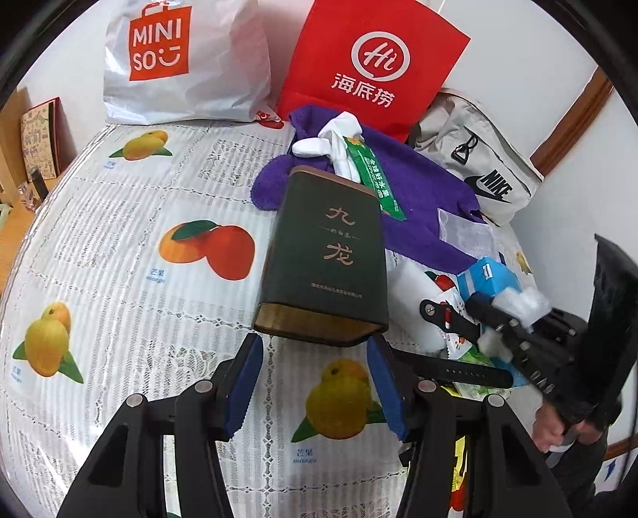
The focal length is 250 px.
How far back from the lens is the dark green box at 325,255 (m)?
Roughly 0.145 metres.
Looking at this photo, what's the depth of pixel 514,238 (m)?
Roughly 0.470 metres.
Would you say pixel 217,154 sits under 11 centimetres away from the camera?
No.
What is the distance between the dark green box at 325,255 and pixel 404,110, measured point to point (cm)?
Roughly 33.2 centimetres.
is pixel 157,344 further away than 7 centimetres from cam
Yes.
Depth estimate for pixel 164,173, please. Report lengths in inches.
Roughly 8.1 inches.
